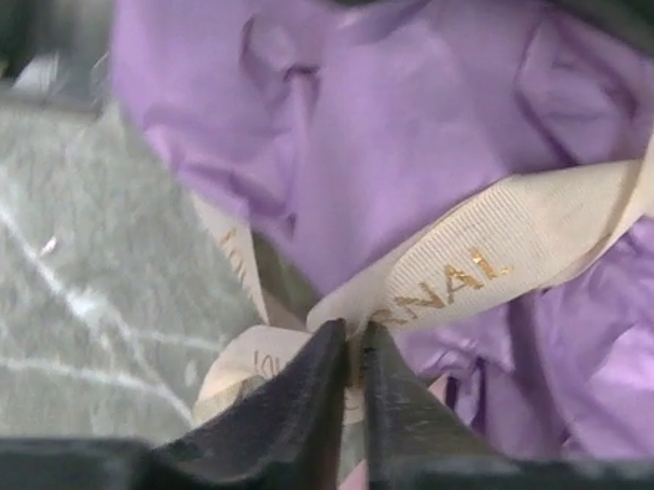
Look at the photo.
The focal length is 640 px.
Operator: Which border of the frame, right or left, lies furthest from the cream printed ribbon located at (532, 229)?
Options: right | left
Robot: left
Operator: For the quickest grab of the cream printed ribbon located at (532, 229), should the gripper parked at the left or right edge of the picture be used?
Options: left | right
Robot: right
